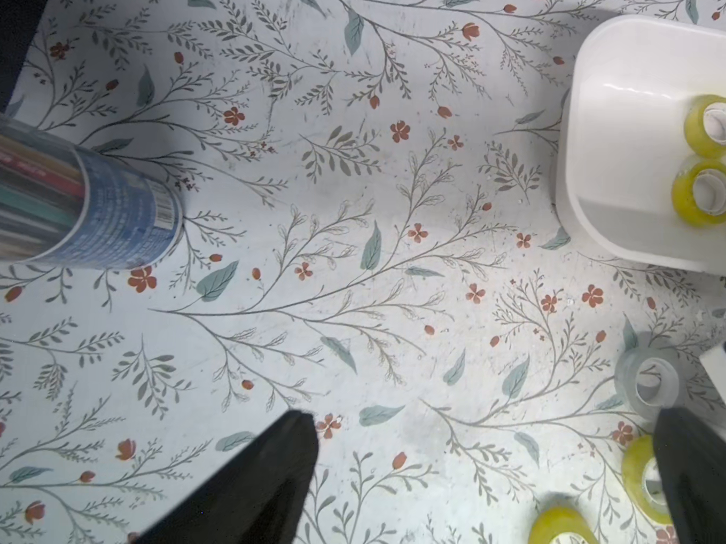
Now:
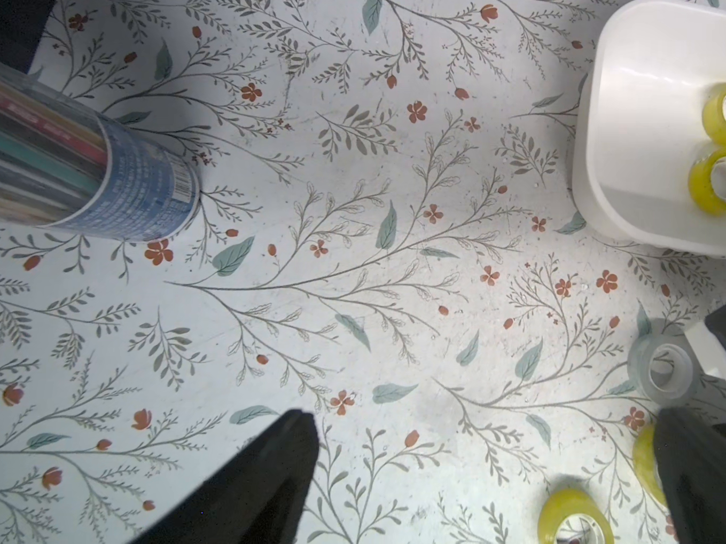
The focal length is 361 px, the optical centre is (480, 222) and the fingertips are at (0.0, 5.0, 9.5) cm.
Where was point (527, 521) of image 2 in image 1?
[517, 541]
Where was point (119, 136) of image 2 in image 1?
[97, 167]
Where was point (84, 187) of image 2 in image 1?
[61, 221]
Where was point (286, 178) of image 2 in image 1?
[269, 201]
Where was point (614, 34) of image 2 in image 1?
[593, 52]
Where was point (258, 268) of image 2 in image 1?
[243, 293]
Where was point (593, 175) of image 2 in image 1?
[572, 193]
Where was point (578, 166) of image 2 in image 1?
[561, 182]
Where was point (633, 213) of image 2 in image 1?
[616, 229]
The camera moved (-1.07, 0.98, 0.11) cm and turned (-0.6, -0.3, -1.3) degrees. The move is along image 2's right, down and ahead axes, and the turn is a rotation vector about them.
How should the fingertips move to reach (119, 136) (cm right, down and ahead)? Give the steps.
In image 1: (97, 167)
Lens distortion: small, but non-square pixels can throw off triangulation
Estimated depth ≈ 20.8 cm
Right of the camera ≈ -20.9 cm
Down from the camera ≈ -4.7 cm
Offset = (right, down, depth) - fingertips = (-20.9, -4.7, 20.8) - (0.0, 5.0, 9.5) = (-20.9, -9.7, 11.3) cm
Between the fingers? no
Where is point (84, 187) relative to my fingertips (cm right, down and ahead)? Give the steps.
In image 1: (61, 221)
Lens distortion: small, but non-square pixels can throw off triangulation
Estimated depth ≈ 18.7 cm
Right of the camera ≈ -20.7 cm
Down from the camera ≈ -1.7 cm
Offset = (right, down, depth) - fingertips = (-20.7, -1.7, 18.7) - (0.0, 5.0, 9.5) = (-20.7, -6.7, 9.2) cm
Between the fingers? no
